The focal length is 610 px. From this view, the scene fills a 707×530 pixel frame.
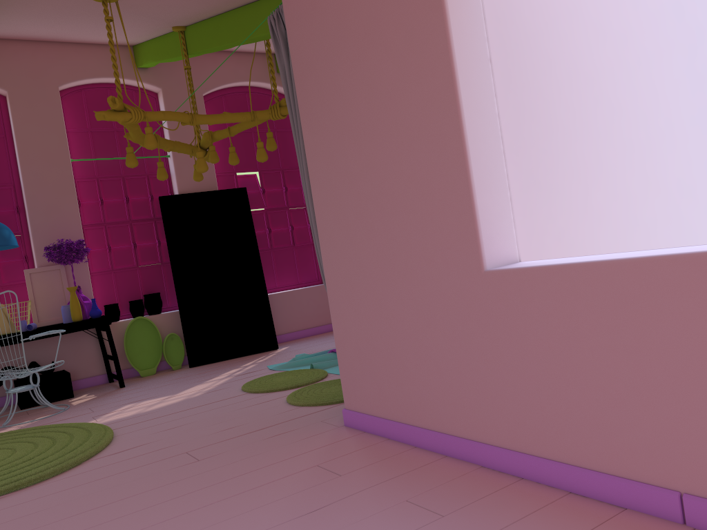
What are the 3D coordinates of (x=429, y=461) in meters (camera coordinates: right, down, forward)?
(0.38, 0.95, 3.07)

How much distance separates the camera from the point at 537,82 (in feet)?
10.2

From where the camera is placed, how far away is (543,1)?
317 centimetres

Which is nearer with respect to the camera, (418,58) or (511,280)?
(511,280)

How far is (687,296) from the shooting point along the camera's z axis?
1.98m

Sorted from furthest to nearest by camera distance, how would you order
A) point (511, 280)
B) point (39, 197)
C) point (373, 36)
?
point (39, 197) → point (373, 36) → point (511, 280)

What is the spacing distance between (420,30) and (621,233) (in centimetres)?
160

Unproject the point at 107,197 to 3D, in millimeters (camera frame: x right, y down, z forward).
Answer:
(-3104, -947, 7721)

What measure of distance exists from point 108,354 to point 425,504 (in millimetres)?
5847

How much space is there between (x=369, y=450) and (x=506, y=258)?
134 centimetres

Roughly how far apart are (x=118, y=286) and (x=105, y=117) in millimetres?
3591

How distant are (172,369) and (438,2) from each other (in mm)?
5991

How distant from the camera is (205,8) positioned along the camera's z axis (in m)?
5.18

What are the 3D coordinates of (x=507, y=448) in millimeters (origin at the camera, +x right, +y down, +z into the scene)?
(695, 797, 2768)

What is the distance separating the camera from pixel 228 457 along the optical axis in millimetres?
3661

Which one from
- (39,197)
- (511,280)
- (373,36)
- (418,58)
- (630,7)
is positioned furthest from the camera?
(39,197)

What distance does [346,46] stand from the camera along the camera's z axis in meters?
3.35

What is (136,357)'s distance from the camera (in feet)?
24.7

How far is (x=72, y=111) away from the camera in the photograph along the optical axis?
7.56 metres

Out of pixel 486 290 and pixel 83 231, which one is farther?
pixel 83 231

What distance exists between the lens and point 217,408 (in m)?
5.06

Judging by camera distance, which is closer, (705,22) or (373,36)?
(373,36)

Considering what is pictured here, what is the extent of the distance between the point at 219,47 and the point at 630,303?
4637mm
